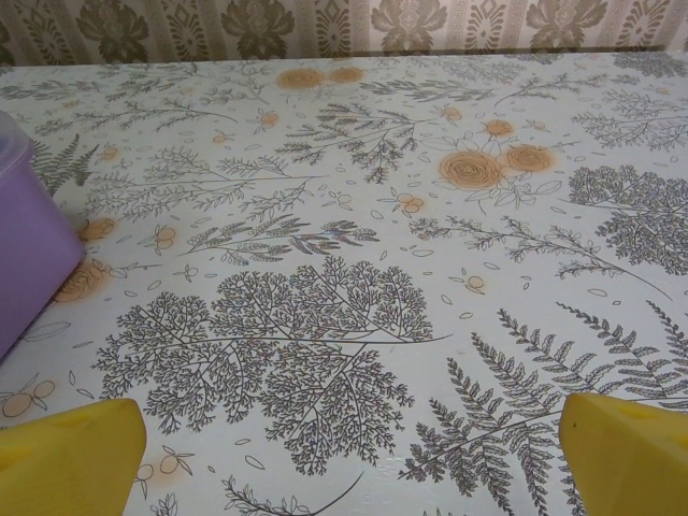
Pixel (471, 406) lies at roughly 7 inches from the camera.
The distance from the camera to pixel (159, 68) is 15 inches.
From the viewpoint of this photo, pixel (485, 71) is 14 inches away.
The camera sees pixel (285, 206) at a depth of 10 inches.
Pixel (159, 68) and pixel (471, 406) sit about 16 inches from each other.
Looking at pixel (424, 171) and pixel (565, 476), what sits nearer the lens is pixel (565, 476).
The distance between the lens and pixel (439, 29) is 15 inches.
